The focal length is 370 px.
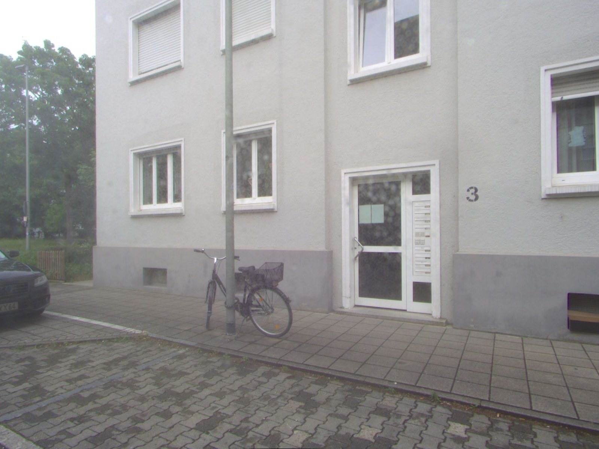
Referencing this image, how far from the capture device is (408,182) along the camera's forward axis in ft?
19.6

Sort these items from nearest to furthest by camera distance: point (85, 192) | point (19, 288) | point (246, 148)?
point (19, 288)
point (246, 148)
point (85, 192)

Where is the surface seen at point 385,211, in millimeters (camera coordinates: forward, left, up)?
(6136, -1422, 211)

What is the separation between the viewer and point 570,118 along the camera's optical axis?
16.8 ft

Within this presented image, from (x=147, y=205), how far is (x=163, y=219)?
932mm

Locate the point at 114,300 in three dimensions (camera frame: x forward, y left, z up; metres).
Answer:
(7.35, 3.80, -1.50)

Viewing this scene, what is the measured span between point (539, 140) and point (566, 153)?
0.55 metres

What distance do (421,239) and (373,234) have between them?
0.75m

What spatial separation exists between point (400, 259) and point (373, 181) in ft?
4.35

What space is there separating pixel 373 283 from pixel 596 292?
2.82m

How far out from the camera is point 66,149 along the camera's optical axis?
24.0 m

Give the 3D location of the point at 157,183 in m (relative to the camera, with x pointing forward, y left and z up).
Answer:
(8.69, 3.41, 0.95)

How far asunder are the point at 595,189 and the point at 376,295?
3.14 m

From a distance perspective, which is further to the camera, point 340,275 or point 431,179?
point 340,275

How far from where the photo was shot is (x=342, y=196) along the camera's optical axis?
6291 millimetres

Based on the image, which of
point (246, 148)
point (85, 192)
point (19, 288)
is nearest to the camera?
point (19, 288)

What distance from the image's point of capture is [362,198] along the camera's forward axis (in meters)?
6.36

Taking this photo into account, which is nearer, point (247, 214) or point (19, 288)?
point (19, 288)

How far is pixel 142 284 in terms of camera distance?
8442 mm

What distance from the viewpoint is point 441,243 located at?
554 cm

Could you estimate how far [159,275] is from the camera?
28.0 feet

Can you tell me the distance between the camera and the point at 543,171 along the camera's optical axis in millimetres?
4855

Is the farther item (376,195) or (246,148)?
(246,148)
